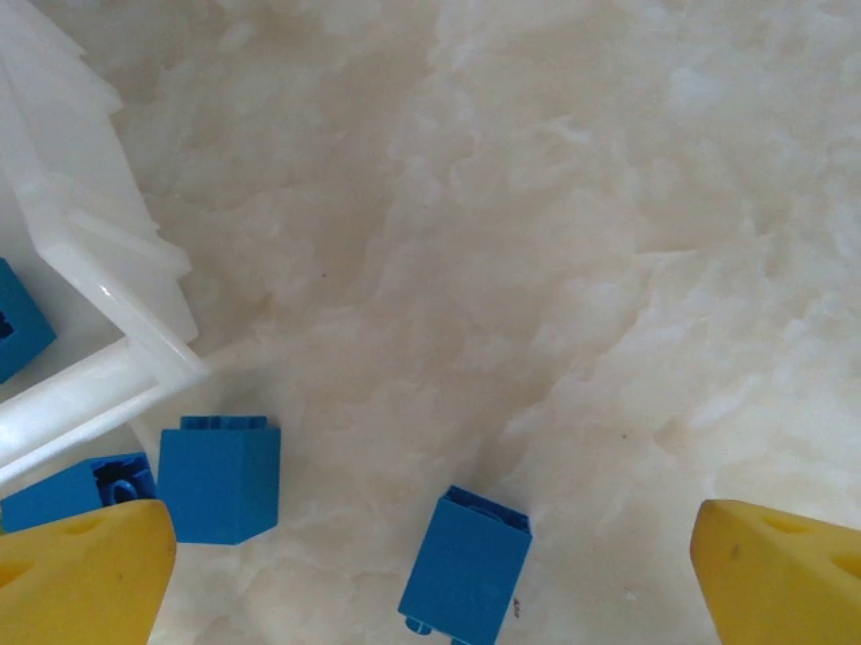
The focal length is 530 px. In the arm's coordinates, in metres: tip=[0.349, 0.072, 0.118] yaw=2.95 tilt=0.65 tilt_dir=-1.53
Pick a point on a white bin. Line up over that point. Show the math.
White bin: pixel (82, 242)
Where the gripper would land: (483, 473)
Gap right in the picture ~ -0.111 m
Gap up in the picture ~ 0.071 m
Picture right, in the arm's axes = (cos(yaw), sin(yaw)) = (cos(2.95), sin(2.95)) = (-0.982, 0.190)
Picture up, in the arm's axes = (-sin(yaw), cos(yaw)) = (-0.190, -0.982)
Move = gap right * picture right + gap up * picture up = -0.111 * (-0.982, 0.190) + 0.071 * (-0.190, -0.982) = (0.096, -0.091) m
Target = tip + move = (0.349, 0.072) + (0.096, -0.091) = (0.445, -0.019) m
Distance to move = sqrt(0.096**2 + (-0.091)**2) = 0.132 m
Lined up already (within 0.02 m)? 0.132 >= 0.02, so no
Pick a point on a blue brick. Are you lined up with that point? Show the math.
Blue brick: pixel (476, 543)
Where the gripper would land: (483, 473)
Gap right in the picture ~ 0.000 m
Gap up in the picture ~ -0.019 m
Picture right, in the arm's axes = (cos(yaw), sin(yaw)) = (cos(2.95), sin(2.95)) = (-0.982, 0.190)
Picture up, in the arm's axes = (-sin(yaw), cos(yaw)) = (-0.190, -0.982)
Move = gap right * picture right + gap up * picture up = 0.000 * (-0.982, 0.190) + (-0.019) * (-0.190, -0.982) = (0.004, 0.019) m
Target = tip + move = (0.349, 0.072) + (0.004, 0.019) = (0.353, 0.091) m
Distance to move = sqrt(0.004**2 + 0.019**2) = 0.019 m
Lined up (within 0.02 m)? 0.019 < 0.02, so yes
